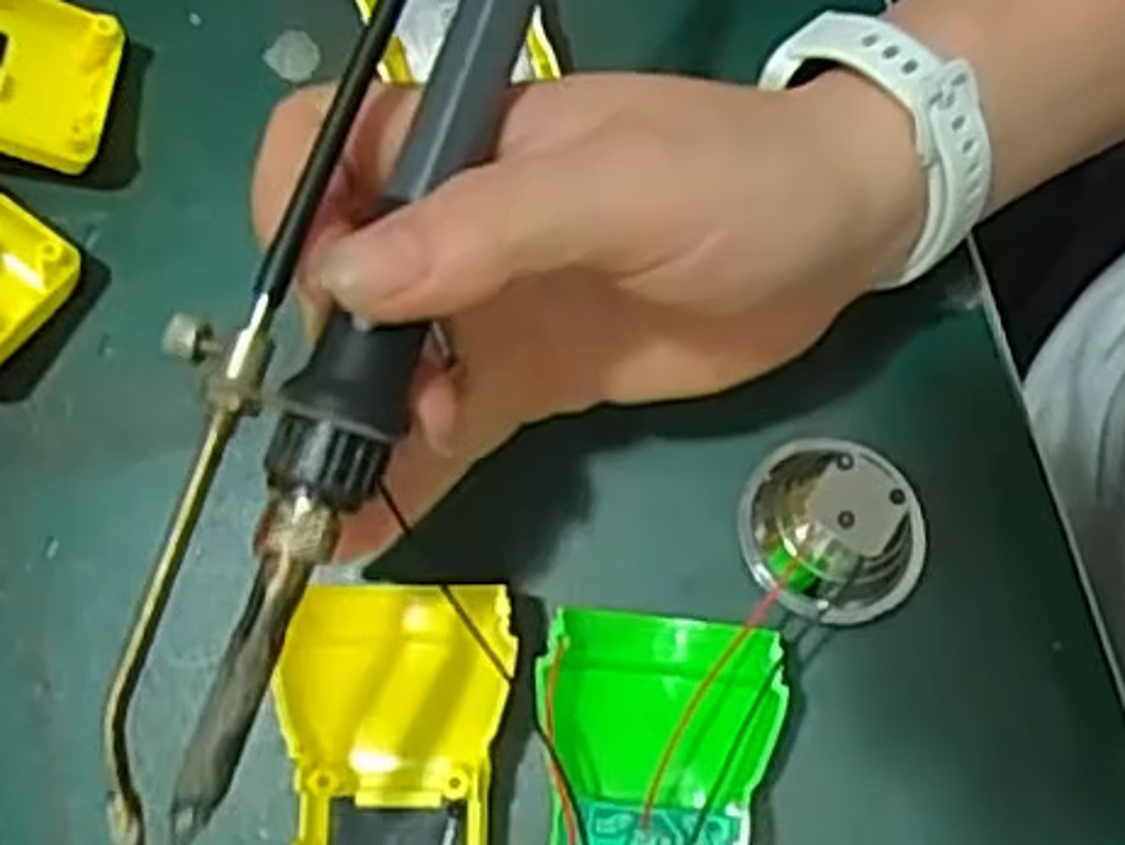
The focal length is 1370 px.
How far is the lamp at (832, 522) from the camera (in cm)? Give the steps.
Edges: (737, 532), (926, 532)
Real span ≈ 4.3 cm
Span in pixels = 926 - 737 = 189 px
Depth = focal length · real span / span in pixels = 1370 · 4.3 / 189 = 31.2 cm
